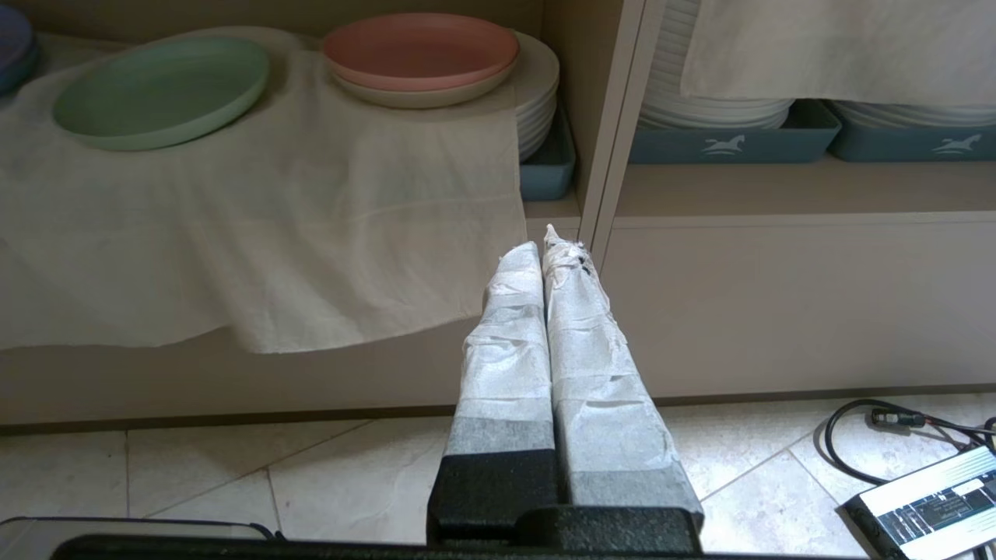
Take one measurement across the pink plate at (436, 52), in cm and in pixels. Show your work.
True size ≈ 18.6 cm
Edge pixels: (324, 52), (517, 52)
Apparent size = 517 - 324 = 193 px
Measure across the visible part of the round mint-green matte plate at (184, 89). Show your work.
True size ≈ 19.4 cm
Edge pixels: (54, 118), (268, 72)
Apparent size = sqrt((268 - 54)^2 + (118 - 72)^2) = 219 px
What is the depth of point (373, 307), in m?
0.50
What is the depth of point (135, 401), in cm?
68.5
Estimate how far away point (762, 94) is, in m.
0.48
